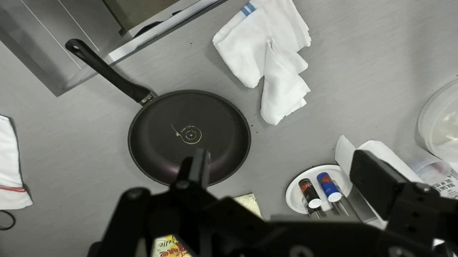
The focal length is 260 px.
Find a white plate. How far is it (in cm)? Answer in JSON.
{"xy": [295, 196], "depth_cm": 87.7}
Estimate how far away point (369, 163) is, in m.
0.142
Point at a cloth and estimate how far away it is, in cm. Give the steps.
Location: (259, 40)
Opposite edges: (239, 79), (307, 32)
Apparent size = sqrt((307 - 239)^2 + (79 - 32)^2) = 83 px
Physical size ≈ 18.8 cm
Depth = focal length * physical size / apparent size = 260 * 18.8 / 83 = 58.9 cm
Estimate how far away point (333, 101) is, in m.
0.713
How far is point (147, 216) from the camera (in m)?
0.094
